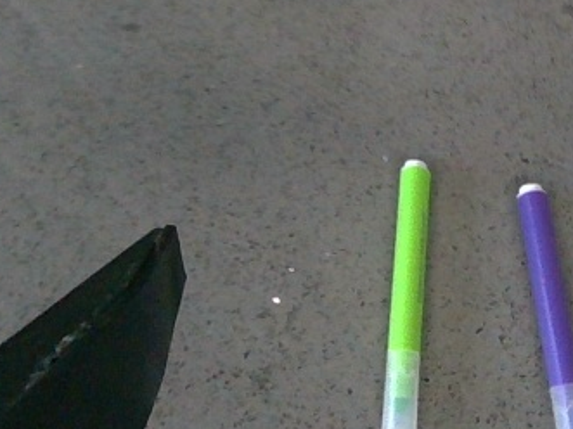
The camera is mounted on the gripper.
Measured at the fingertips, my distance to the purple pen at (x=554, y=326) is 24 centimeters.
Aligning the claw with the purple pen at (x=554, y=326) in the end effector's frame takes 7 centimeters right and 17 centimeters down.
